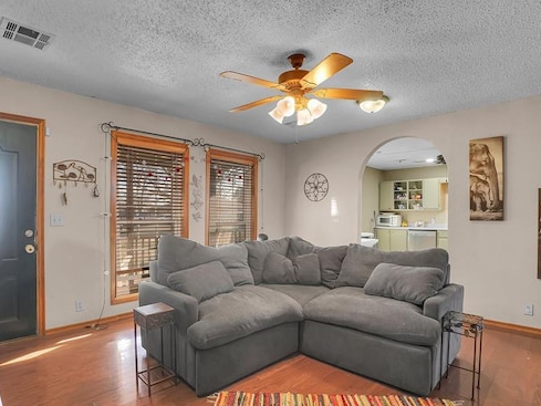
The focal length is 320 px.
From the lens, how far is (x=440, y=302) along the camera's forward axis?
8.13 feet

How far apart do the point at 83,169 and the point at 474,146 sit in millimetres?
4652

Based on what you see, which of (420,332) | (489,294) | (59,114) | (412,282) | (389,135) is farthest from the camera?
(389,135)

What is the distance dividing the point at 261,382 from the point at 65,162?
3004mm

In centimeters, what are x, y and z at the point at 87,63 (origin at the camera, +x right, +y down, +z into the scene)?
(-161, -122, 278)

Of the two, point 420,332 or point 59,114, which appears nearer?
point 420,332

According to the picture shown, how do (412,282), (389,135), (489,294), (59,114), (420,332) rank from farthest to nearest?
(389,135) → (489,294) → (59,114) → (412,282) → (420,332)

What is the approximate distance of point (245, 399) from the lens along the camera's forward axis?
218cm

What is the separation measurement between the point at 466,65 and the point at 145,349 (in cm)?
383

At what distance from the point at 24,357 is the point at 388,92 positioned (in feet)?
14.4

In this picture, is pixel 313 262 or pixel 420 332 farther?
pixel 313 262

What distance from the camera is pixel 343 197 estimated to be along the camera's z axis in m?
5.37

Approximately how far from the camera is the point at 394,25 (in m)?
2.34

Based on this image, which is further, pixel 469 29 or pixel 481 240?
pixel 481 240

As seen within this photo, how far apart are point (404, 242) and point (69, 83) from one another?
741cm

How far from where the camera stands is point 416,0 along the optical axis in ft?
6.81

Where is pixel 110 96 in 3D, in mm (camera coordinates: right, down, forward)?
(-1830, -1202, 3604)

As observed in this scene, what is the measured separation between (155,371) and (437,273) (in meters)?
2.48

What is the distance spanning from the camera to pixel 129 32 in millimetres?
2320

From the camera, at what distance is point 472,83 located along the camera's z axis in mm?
3410

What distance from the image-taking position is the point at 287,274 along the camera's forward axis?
11.8 feet

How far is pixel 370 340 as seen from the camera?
2554 mm

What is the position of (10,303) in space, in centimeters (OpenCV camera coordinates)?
(-258, 100, 301)
